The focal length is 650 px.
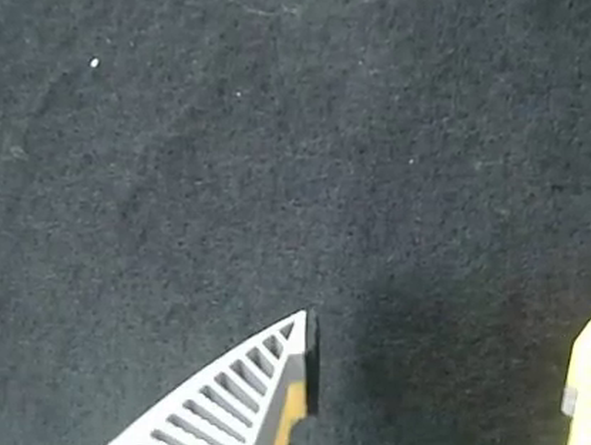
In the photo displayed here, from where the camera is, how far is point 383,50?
13.5 cm

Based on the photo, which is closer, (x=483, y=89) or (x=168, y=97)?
(x=483, y=89)

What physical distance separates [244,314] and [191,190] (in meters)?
0.031

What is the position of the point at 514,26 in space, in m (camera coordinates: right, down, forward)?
(0.043, -0.039, 0.126)

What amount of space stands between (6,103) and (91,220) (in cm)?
3.9

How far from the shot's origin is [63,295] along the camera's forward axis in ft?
0.525

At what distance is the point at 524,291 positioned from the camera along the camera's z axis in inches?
4.84

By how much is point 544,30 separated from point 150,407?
118mm

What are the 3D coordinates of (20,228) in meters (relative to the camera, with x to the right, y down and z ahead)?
(-0.067, 0.002, 0.165)

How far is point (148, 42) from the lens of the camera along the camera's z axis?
0.155 meters

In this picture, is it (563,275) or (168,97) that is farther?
(168,97)

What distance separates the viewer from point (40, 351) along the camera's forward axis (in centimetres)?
16.1

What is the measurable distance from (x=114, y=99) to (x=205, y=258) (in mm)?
45

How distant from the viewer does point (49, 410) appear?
0.160 m

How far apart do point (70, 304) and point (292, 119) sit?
0.070 m

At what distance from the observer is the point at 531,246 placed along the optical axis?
0.404 feet

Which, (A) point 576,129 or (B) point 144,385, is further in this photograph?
(B) point 144,385

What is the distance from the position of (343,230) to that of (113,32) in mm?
74

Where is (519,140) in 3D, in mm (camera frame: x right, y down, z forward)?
(44, -16, 125)

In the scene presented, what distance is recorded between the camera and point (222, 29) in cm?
14.9

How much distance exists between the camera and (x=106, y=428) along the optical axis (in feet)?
0.507
